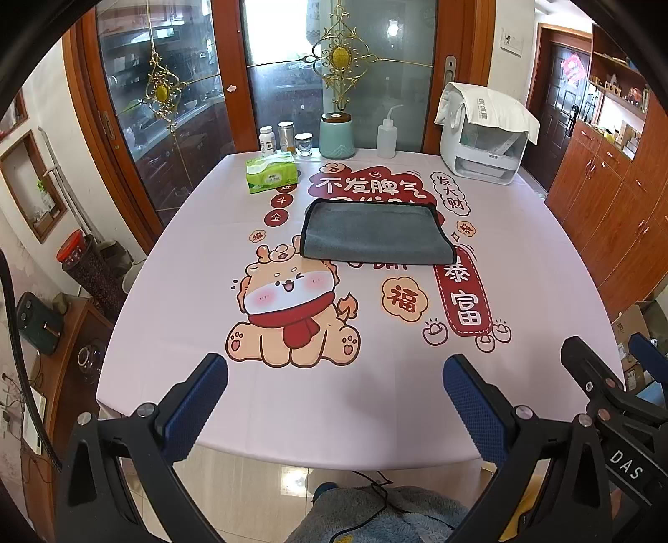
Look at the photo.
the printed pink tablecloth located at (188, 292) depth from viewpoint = 444 millimeters
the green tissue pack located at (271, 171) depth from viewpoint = 602 millimeters
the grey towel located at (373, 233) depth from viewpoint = 503 millimeters
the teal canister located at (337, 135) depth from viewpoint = 680 millimeters
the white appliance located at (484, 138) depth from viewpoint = 579 millimeters
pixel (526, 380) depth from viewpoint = 319 millimeters
